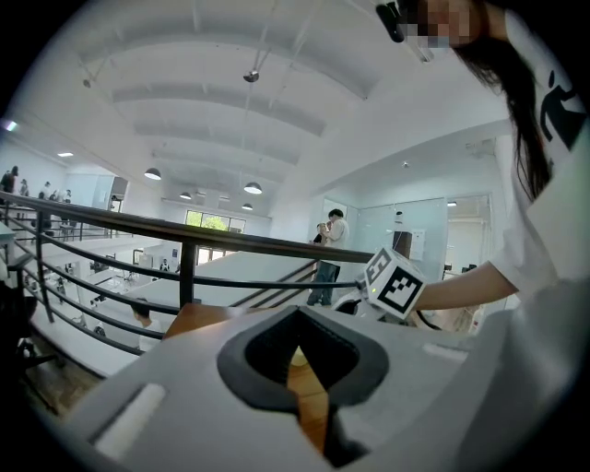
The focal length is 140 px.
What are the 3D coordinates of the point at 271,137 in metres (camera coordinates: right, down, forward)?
(-0.615, -2.411, 2.955)

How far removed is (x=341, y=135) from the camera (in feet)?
6.869

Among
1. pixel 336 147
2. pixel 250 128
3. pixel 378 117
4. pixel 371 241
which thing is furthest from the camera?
pixel 371 241

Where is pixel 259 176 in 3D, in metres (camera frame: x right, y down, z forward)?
(-1.290, -2.083, 4.524)

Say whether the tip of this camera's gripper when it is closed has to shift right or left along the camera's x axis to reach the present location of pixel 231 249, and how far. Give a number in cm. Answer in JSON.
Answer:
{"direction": "left", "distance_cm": 28.2}

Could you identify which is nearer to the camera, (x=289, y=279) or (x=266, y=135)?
(x=289, y=279)

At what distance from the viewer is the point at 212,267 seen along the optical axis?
1.764 m

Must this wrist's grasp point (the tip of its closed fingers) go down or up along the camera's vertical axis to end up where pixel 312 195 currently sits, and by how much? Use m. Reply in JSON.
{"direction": "up", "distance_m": 0.973}

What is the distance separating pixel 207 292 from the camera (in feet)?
5.624

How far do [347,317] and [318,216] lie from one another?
3.312 m

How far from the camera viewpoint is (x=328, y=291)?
207.6 cm

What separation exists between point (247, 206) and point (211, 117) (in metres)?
3.612

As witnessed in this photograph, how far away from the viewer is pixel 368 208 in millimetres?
3595

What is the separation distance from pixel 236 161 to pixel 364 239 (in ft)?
14.512

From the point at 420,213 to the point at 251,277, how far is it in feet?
11.477

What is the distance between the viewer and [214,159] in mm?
3605

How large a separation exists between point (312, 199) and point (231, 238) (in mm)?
2901

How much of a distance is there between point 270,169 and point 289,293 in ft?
12.251

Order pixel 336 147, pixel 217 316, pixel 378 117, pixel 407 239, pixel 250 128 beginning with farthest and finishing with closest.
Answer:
pixel 250 128
pixel 336 147
pixel 378 117
pixel 407 239
pixel 217 316

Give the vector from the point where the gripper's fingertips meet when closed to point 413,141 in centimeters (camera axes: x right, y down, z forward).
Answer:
(118.9, -103.0, 89.9)

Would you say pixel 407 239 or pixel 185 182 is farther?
pixel 185 182

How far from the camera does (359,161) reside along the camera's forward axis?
1718mm

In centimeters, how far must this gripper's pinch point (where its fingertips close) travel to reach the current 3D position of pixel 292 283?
66.4

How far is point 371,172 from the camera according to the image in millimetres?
1733

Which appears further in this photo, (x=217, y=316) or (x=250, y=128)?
(x=250, y=128)

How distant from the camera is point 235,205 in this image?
18.009ft

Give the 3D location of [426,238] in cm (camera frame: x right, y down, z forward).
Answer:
(263.7, 3.8, 223.0)
